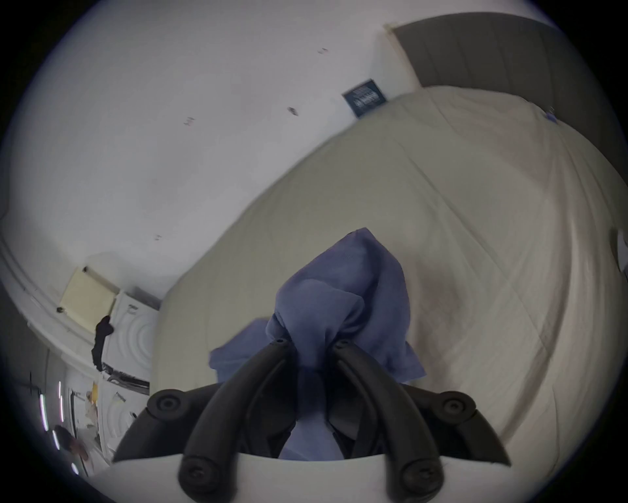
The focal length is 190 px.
[INFO] closer to viewer the surface at (379, 147) vs the surface at (357, 216): The surface at (357, 216)
[INFO] depth at the surface at (241, 317): 410 millimeters
[INFO] range delta the surface at (249, 231) minus the surface at (263, 265): 166 millimeters
[INFO] distance between the surface at (357, 216) and the surface at (249, 231): 419 millimeters
[INFO] the surface at (451, 358) z-depth: 154 millimeters
[INFO] range to the surface at (181, 197): 740 millimeters
